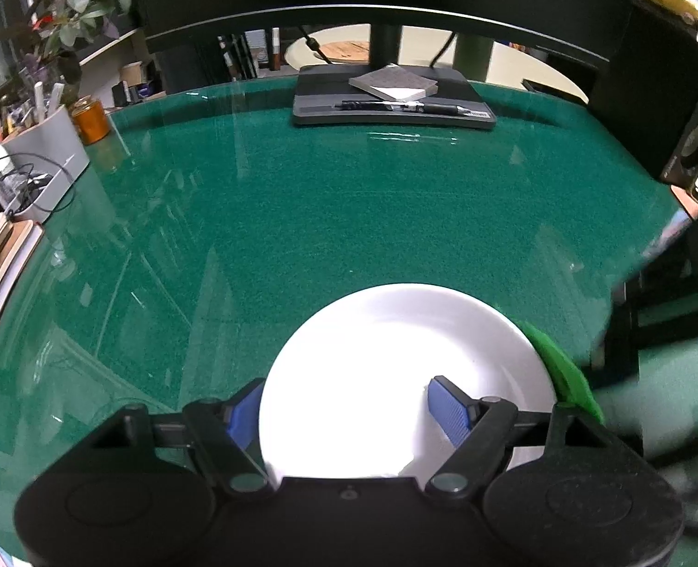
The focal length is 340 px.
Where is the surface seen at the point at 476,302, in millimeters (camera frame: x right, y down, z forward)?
(55, 8, 142)

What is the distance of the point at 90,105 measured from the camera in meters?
0.332

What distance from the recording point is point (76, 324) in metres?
0.197

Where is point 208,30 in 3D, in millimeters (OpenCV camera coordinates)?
(-146, -268, 266)

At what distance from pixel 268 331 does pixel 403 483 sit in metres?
0.152

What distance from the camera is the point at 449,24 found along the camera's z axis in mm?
274

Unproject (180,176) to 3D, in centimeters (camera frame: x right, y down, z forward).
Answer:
(-16.2, -10.5, 29.2)

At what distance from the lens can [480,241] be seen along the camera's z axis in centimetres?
24.3

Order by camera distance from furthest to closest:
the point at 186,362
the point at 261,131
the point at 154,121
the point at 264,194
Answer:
the point at 154,121
the point at 261,131
the point at 264,194
the point at 186,362

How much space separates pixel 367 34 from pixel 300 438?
0.966 metres

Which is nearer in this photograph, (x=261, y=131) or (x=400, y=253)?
(x=400, y=253)

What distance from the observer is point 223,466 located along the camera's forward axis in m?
0.064

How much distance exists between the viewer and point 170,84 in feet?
4.704

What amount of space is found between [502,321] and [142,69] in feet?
6.512

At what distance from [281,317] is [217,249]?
7.8 centimetres

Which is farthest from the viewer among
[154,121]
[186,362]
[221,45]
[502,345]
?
[221,45]

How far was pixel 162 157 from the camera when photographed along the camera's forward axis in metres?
0.316

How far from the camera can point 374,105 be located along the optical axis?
1.090ft

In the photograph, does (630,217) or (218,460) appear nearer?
(218,460)

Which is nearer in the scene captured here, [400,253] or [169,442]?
[169,442]

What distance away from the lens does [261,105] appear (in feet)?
1.230

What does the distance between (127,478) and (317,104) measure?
1.235ft

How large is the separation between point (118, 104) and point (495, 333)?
1928mm
